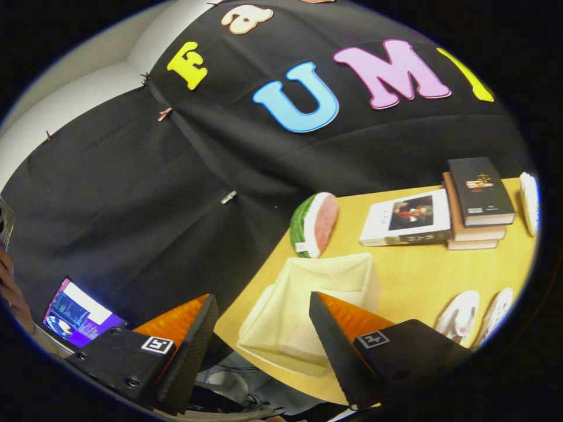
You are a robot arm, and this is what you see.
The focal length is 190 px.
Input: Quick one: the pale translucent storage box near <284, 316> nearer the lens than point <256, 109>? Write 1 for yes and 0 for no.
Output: 1
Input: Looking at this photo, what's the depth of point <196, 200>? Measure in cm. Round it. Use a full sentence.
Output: The camera sees point <196, 200> at a depth of 100 cm.
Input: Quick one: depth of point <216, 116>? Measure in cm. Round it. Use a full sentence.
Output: Point <216, 116> has a depth from the camera of 83 cm.
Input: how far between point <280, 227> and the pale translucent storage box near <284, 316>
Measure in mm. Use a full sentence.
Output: The distance from point <280, 227> to the pale translucent storage box near <284, 316> is 777 mm.
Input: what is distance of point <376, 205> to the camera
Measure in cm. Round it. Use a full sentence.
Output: Point <376, 205> lies at roughly 60 cm from the camera.
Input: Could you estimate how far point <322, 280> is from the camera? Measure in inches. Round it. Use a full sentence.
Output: Point <322, 280> is at a depth of 16 in.
